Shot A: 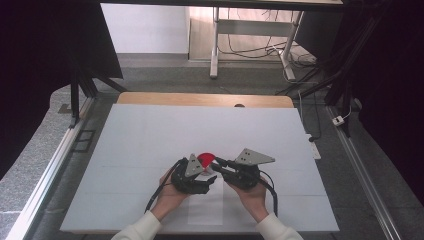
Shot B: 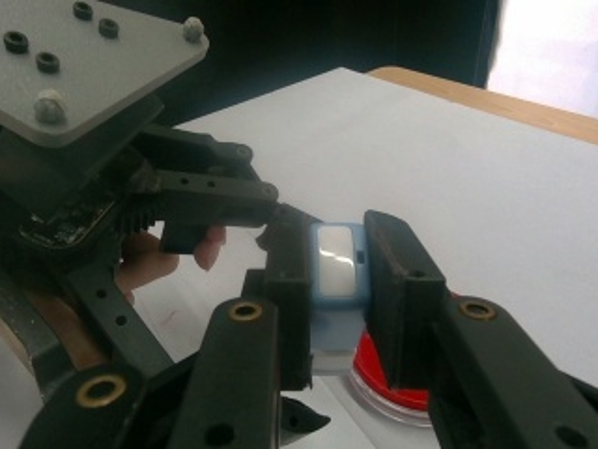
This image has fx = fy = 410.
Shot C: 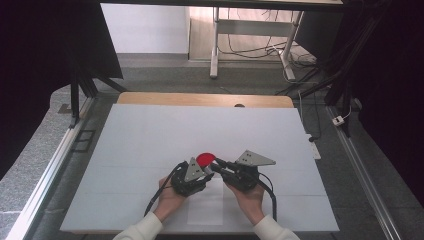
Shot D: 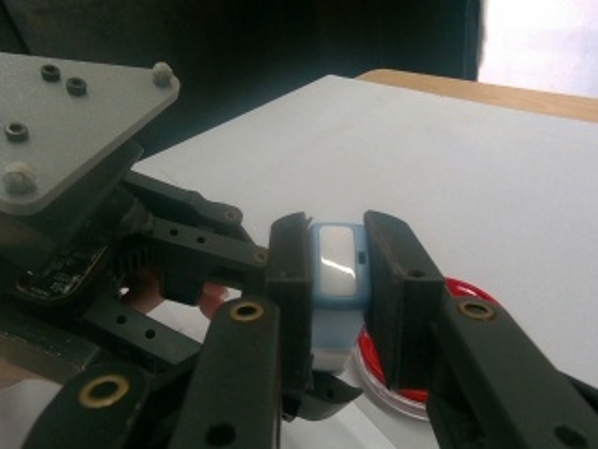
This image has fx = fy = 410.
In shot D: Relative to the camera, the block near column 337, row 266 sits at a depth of 9 cm.
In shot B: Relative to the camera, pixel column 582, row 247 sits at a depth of 27 cm.
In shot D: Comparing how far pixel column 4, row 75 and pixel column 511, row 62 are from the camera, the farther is pixel column 511, row 62.
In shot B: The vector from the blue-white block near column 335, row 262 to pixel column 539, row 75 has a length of 173 cm.
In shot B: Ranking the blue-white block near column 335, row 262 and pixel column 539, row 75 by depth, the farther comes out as pixel column 539, row 75.
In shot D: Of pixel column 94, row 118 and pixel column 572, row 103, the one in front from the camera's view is pixel column 94, row 118.
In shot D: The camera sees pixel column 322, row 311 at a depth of 9 cm.
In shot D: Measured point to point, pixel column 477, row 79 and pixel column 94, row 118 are 179 cm apart.
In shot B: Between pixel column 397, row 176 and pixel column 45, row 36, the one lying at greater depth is pixel column 397, row 176.
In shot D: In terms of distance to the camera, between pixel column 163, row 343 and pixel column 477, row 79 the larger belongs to pixel column 477, row 79.
